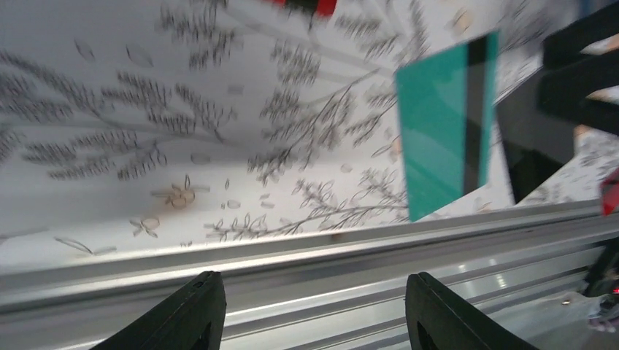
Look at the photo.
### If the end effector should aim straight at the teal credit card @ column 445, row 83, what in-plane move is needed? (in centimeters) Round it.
Right 6 centimeters; up 5 centimeters.

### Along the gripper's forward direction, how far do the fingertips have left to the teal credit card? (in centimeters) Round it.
Approximately 7 centimeters.

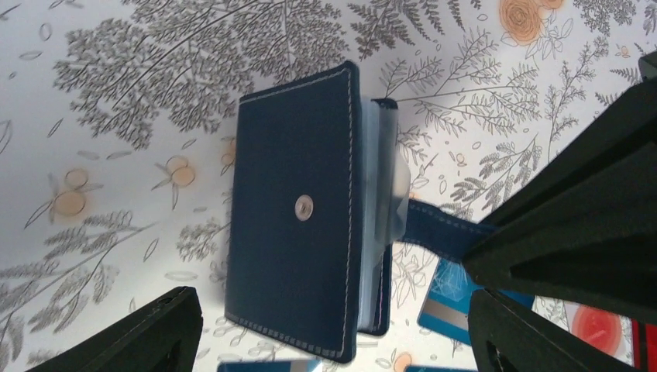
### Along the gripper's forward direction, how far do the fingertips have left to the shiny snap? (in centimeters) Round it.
Approximately 4 centimeters.

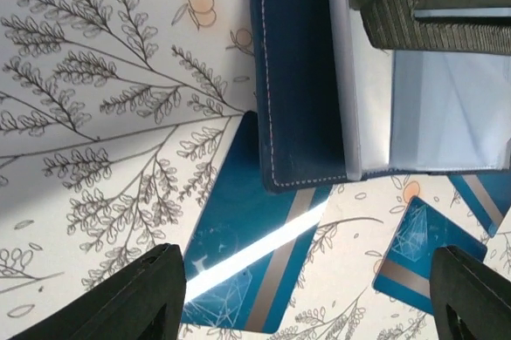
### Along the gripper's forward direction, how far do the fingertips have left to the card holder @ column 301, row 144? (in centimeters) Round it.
Approximately 6 centimeters.

